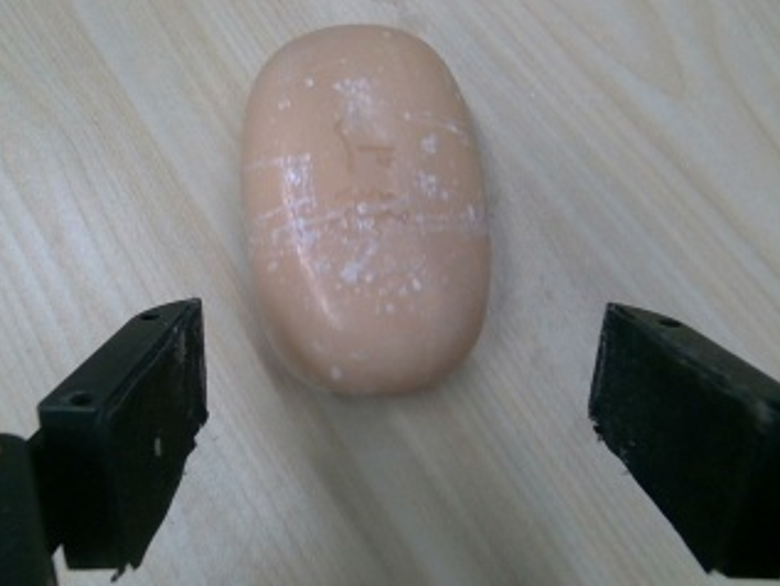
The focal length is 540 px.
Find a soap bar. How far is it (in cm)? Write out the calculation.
Pixel: (367, 205)
Edge pixels: (247, 218), (485, 201)
Size in pixels = √((485 - 247)² + (218 - 201)²) = 239 px
Real size ≈ 5.4 cm
Depth = focal length · real size / size in pixels = 540 · 5.4 / 239 = 12.2 cm
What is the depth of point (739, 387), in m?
0.066
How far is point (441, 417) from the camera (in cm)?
13.7
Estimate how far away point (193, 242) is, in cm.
14.4
